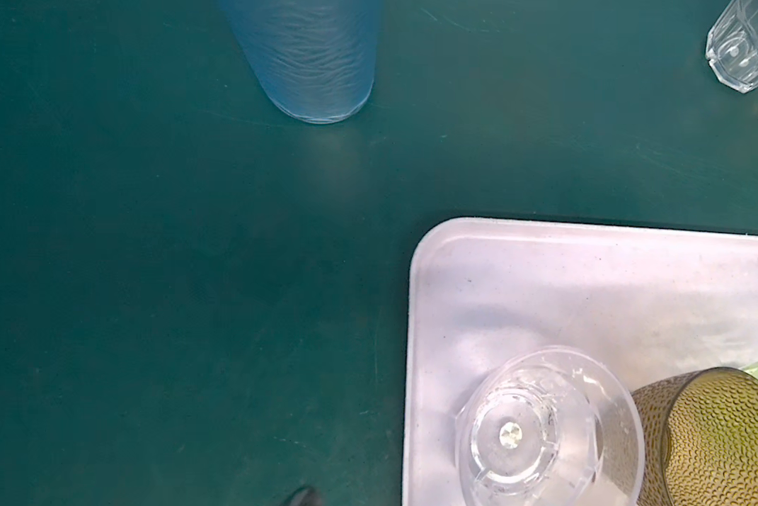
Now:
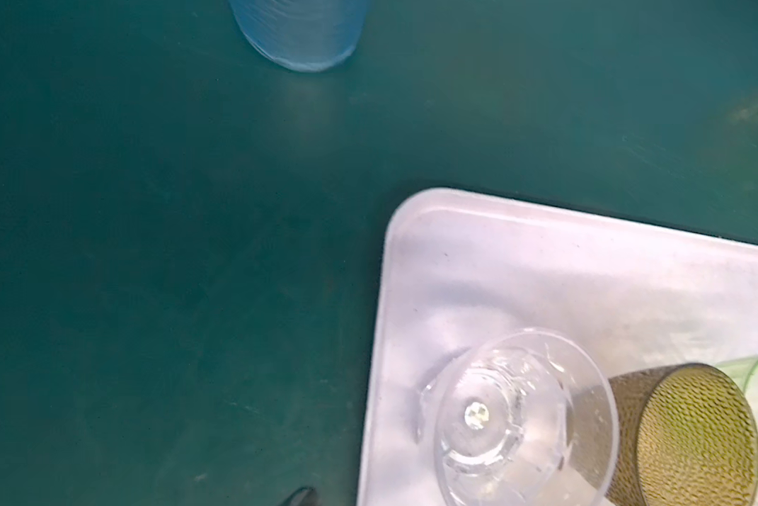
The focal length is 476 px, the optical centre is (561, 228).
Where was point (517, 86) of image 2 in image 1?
[527, 109]
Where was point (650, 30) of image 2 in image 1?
[657, 35]
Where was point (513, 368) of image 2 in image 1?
[542, 385]
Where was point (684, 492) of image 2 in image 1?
[724, 499]
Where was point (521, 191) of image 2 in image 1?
[539, 211]
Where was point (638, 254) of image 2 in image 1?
[663, 260]
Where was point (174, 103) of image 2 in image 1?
[213, 168]
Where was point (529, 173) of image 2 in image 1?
[545, 192]
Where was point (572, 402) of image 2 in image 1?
[599, 416]
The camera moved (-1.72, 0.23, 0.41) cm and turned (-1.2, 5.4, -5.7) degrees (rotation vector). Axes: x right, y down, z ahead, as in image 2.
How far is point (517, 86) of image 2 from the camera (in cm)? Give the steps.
Same point in image 1: (527, 109)
Lens distortion: small, but non-square pixels can throw off triangulation
Depth ≈ 33.6 cm
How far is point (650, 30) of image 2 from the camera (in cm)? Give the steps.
Same point in image 1: (657, 35)
Lens distortion: small, but non-square pixels can throw off triangulation
Depth ≈ 40.9 cm
